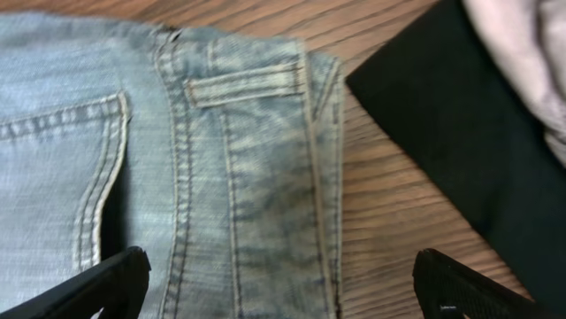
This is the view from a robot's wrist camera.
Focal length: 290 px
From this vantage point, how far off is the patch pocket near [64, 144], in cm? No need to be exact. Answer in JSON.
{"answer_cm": 18}
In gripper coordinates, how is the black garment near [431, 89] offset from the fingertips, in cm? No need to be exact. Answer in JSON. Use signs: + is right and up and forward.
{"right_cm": 8, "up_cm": 4, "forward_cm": 8}
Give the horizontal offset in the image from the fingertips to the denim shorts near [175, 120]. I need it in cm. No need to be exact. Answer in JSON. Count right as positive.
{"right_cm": -6}
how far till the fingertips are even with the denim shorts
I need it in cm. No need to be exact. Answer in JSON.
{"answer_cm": 9}
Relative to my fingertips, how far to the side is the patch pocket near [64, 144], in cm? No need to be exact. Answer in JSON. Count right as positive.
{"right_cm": -14}
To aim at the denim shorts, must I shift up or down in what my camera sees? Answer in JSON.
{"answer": "up"}
